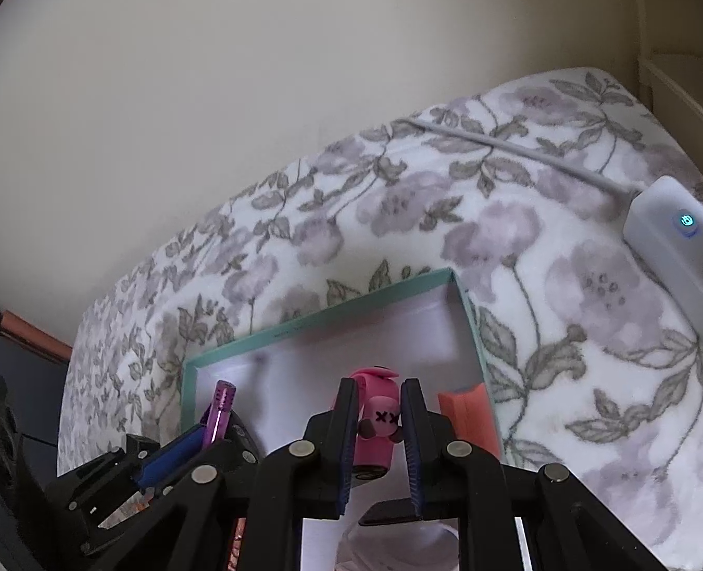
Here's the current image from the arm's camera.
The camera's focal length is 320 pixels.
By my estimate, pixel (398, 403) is 109 millimeters from the camera.
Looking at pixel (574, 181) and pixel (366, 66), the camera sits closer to pixel (574, 181).
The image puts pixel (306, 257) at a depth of 270 millimeters.
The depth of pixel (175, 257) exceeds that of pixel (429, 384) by 264 millimeters.
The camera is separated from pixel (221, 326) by 292 millimeters.
